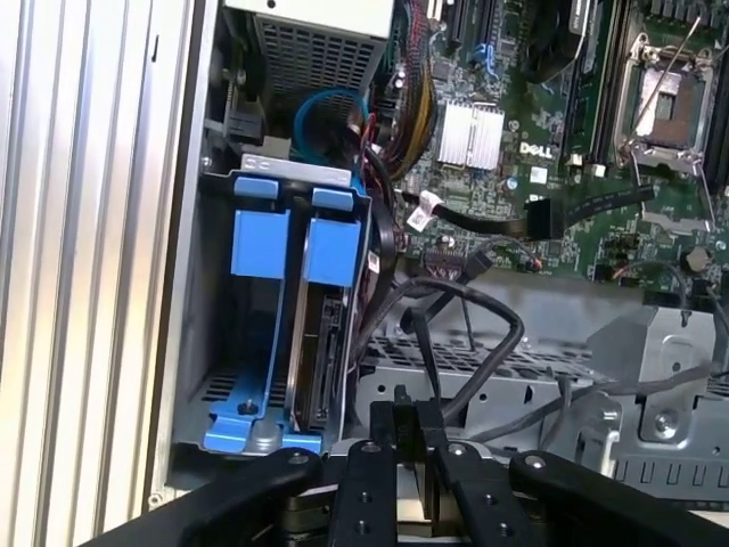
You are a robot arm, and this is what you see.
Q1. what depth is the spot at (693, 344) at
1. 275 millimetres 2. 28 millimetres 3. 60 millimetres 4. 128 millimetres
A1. 1. 275 millimetres

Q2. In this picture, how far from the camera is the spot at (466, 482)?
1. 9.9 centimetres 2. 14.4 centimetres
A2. 1. 9.9 centimetres

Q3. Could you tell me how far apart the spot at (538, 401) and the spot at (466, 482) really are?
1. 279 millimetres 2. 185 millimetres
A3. 2. 185 millimetres

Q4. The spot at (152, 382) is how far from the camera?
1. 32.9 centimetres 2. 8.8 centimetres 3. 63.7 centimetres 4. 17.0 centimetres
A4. 1. 32.9 centimetres

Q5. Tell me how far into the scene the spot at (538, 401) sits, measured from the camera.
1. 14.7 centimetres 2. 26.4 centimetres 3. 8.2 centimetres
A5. 2. 26.4 centimetres

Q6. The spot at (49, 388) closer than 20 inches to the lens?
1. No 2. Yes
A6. 2. Yes

